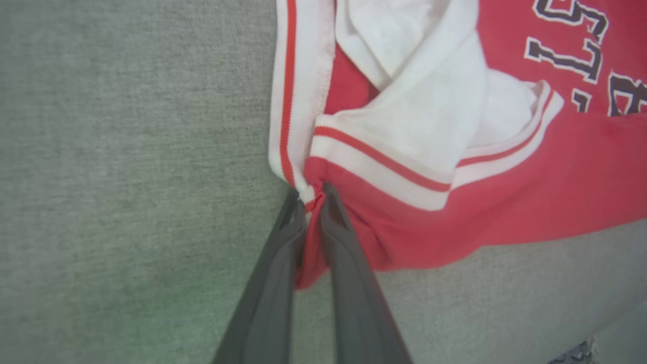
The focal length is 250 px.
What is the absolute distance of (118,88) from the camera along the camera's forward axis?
8.8 cm

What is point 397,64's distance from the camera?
96mm

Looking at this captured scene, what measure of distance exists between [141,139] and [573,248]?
25.2cm

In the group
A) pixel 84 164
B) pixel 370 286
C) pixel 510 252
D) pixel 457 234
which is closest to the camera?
pixel 370 286

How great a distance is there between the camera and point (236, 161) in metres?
0.097

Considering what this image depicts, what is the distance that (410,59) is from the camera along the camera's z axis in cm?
9.3

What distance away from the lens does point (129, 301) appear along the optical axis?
8.7 cm

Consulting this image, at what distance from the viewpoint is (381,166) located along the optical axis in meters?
0.092

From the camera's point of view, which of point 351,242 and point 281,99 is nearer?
point 351,242

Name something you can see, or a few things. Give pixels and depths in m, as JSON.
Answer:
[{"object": "garment", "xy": [530, 182], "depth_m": 0.130}]

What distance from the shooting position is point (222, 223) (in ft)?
0.312

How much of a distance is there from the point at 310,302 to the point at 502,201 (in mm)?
108

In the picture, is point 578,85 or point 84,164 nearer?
point 84,164

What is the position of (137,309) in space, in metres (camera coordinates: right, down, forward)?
(-0.068, 0.050, 0.088)

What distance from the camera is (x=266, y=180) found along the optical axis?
0.100 metres

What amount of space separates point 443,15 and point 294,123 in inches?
2.84

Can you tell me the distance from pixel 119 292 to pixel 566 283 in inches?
9.83

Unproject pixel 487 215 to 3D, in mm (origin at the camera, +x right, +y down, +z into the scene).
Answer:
(83, 22, 123)
